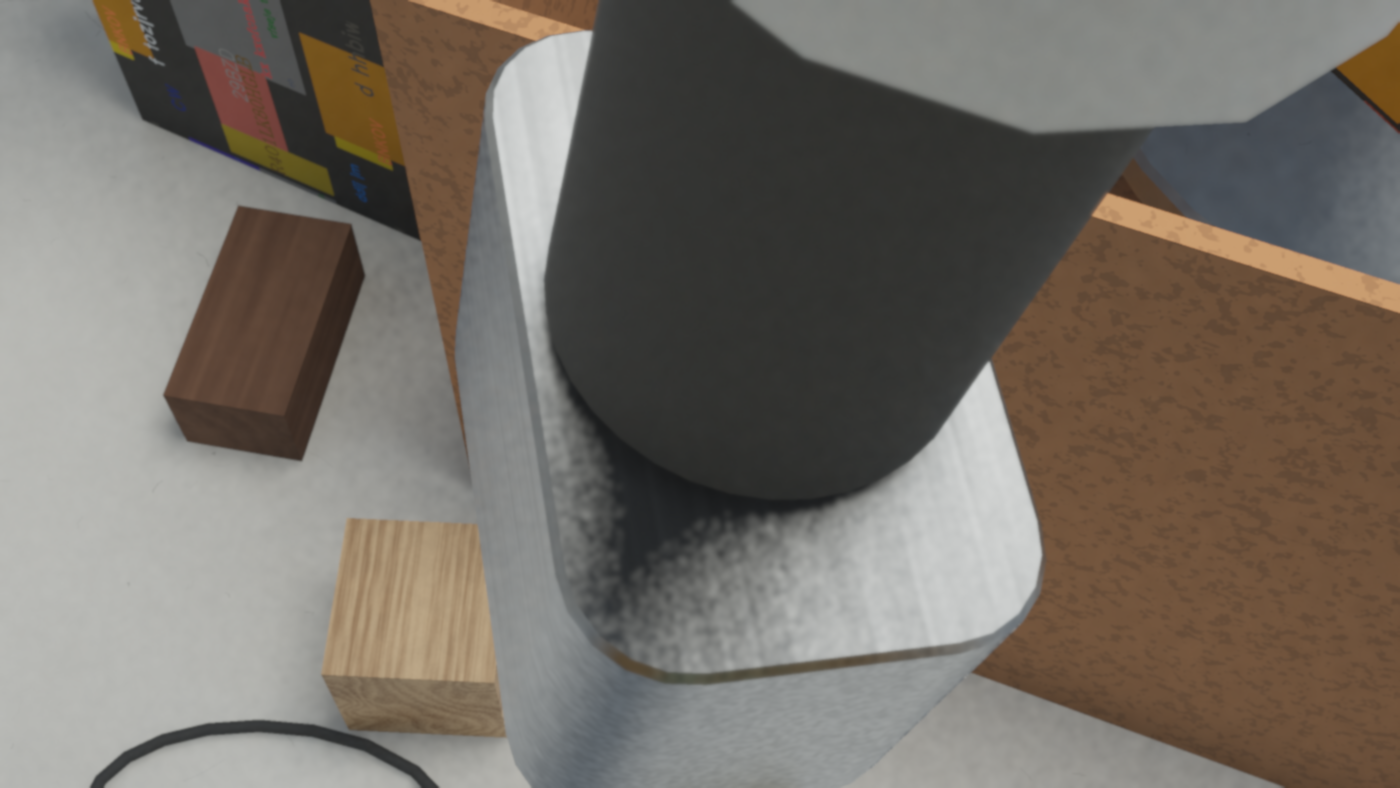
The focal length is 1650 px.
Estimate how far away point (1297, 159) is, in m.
0.478
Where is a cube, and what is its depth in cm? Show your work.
Location: (413, 631)
Edges: (412, 732), (422, 521)
Size in pixels = √((422 − 412)² + (732 − 521)²) = 211 px
Physical size ≈ 6.1 cm
Distance from the camera = focal length × physical size ÷ size in pixels = 1650 × 6.1 ÷ 211 = 47.7 cm
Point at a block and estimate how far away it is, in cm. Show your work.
Location: (267, 333)
Edges: (226, 447), (304, 216)
Size in pixels = √((304 − 226)² + (447 − 216)²) = 244 px
Physical size ≈ 7.7 cm
Distance from the camera = focal length × physical size ÷ size in pixels = 1650 × 7.7 ÷ 244 = 52.1 cm
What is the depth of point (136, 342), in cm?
53.6
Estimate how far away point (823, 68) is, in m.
0.116
